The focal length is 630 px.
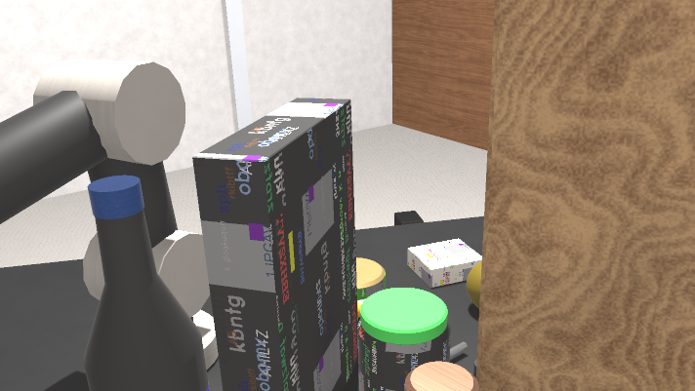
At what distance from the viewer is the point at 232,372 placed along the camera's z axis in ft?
1.647

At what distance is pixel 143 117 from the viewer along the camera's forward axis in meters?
0.568

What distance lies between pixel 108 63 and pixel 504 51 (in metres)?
0.360

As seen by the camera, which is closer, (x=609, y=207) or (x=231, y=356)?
(x=609, y=207)

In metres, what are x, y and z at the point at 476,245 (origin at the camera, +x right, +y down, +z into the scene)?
(0.199, 0.077, 0.971)

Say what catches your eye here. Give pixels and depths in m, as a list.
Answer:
- bottle [143,341]: 0.379 m
- jar [392,352]: 0.528 m
- box [282,271]: 0.471 m

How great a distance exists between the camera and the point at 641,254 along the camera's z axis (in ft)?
1.342

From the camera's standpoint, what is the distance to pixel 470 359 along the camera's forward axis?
69.7 cm

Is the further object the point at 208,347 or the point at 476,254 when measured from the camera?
the point at 476,254

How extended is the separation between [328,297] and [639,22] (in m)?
0.345

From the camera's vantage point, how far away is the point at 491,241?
17.52 inches

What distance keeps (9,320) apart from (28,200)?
14.51 inches

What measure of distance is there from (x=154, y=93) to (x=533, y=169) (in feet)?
1.146

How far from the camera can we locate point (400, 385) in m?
0.538

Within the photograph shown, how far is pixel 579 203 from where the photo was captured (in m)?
0.413

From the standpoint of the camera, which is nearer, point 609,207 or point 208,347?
point 609,207

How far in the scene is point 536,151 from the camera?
1.352 ft

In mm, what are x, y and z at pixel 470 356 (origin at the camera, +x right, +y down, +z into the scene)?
(137, 180, 702)
